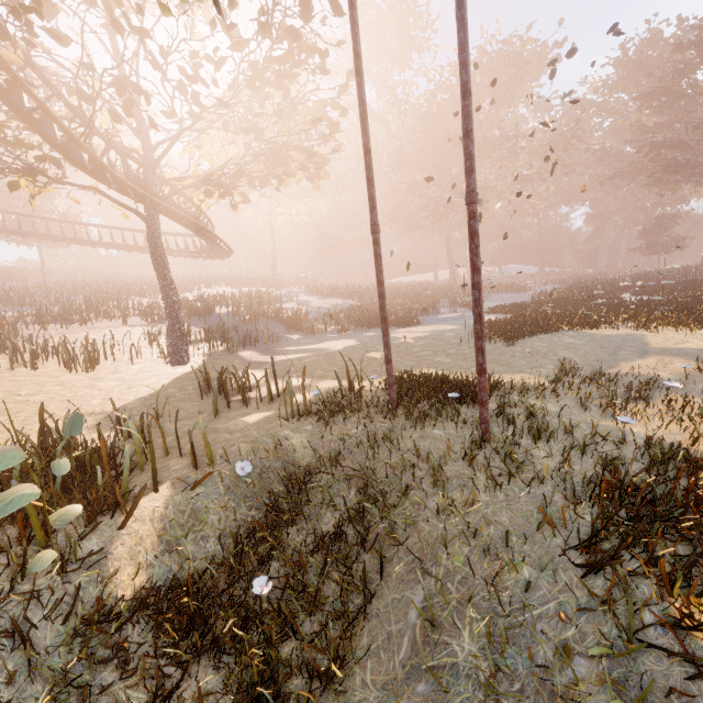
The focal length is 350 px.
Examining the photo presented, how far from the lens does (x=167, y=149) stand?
45.1 ft

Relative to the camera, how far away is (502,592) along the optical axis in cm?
334

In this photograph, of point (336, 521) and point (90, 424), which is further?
point (90, 424)

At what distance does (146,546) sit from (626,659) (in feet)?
16.9

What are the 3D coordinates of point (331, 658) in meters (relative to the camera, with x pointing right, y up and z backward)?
(-0.20, -2.99, -3.43)

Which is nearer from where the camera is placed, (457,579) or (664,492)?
(457,579)

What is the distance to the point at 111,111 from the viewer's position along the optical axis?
34.7ft

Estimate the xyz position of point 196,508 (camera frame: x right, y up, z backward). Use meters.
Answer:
(-2.33, -2.35, -5.27)

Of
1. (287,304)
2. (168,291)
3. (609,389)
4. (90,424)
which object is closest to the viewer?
(609,389)

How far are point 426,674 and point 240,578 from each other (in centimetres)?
244

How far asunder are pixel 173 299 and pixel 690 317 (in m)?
19.4

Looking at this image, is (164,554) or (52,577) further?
(164,554)

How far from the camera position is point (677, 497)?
4199 millimetres

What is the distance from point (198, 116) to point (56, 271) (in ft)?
170

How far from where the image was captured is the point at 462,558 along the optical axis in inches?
150

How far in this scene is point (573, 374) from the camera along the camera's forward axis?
9773 millimetres

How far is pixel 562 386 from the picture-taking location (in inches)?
319

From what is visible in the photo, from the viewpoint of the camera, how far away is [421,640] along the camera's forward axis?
337 cm

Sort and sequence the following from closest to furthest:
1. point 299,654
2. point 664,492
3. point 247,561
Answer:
1. point 299,654
2. point 664,492
3. point 247,561

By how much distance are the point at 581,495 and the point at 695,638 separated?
1.66 m

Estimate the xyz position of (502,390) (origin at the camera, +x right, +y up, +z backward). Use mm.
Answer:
(3555, -918, -8273)

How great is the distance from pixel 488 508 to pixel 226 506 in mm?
3877

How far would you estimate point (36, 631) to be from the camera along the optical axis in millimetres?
3414
